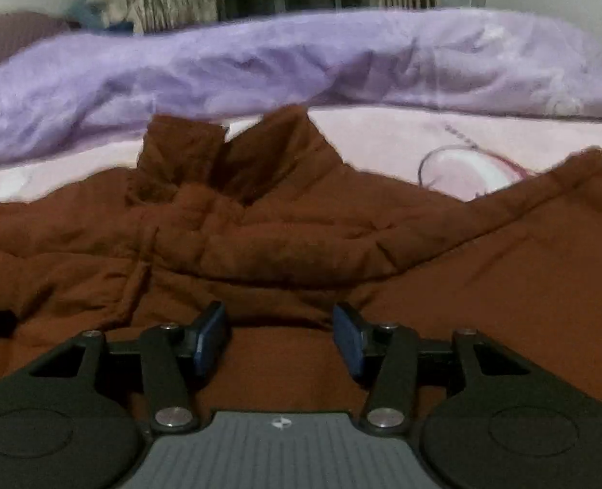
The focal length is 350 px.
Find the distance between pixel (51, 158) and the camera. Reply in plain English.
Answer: Somewhere near 16.5 inches.
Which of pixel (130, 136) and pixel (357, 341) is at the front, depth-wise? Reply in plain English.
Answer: Should be pixel (357, 341).
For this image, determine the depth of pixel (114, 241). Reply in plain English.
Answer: I'd say 6.1 inches.
